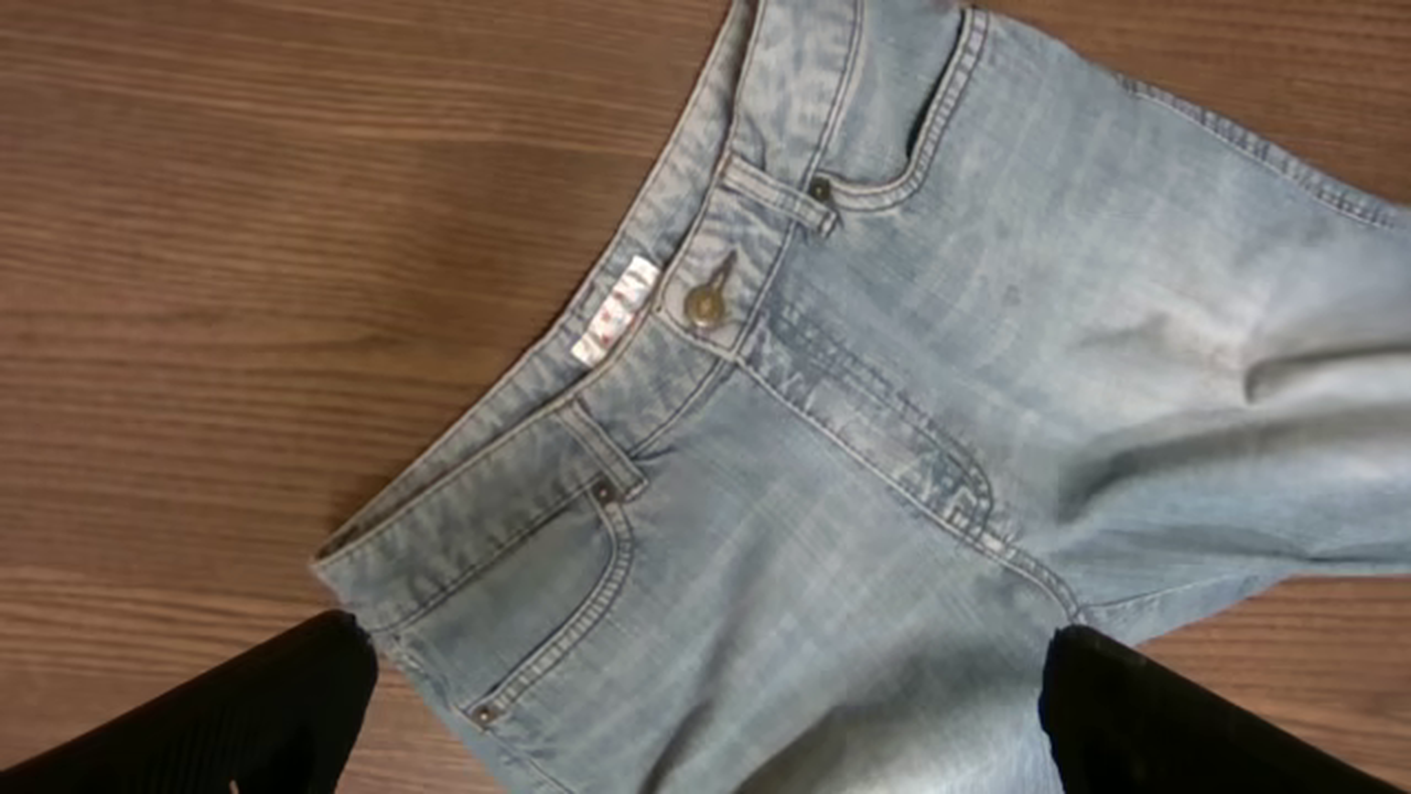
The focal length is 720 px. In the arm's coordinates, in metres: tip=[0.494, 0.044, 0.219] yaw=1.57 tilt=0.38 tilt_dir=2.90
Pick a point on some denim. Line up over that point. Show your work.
Denim: at (1030, 417)
Going straight down, the gripper lands at: (656, 433)
Error right in the picture ≈ 0.173 m
Error up in the picture ≈ 0.007 m
Picture right, in the arm's axes = (cos(yaw), sin(yaw)) = (cos(1.57), sin(1.57)) = (0.001, 1.000)
Picture up, in the arm's axes = (-sin(yaw), cos(yaw)) = (-1.000, 0.001)
Move = error right × picture right + error up × picture up = 0.173 × (0.001, 1.000) + 0.007 × (-1.000, 0.001) = (-0.007, 0.173) m
New position = tip + move = (0.494, 0.044) + (-0.007, 0.173) = (0.487, 0.217) m
Length of the move = √((-0.007)² + 0.173²) = 0.173 m
Already lined up (within 0.02 m)? 0.173 ≥ 0.02, so no
